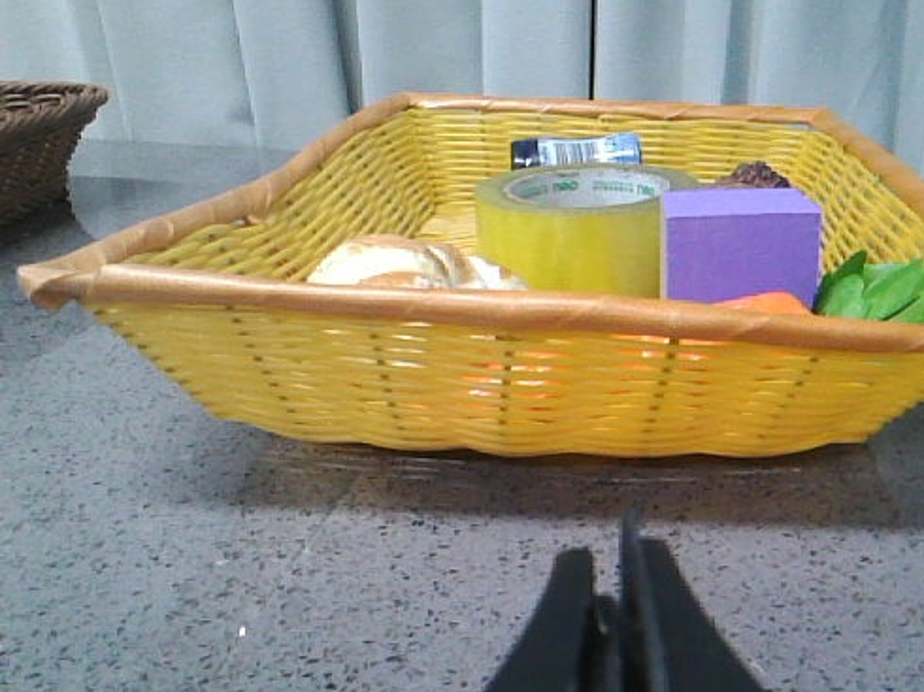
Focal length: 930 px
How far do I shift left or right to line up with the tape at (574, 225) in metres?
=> Left: 0.016 meters.
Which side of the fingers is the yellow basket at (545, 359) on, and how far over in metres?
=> Left: 0.019 meters.
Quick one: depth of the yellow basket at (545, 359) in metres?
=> 0.261 meters.
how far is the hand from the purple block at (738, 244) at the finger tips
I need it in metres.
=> 0.256 meters.
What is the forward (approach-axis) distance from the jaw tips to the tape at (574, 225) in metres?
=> 0.303 meters.
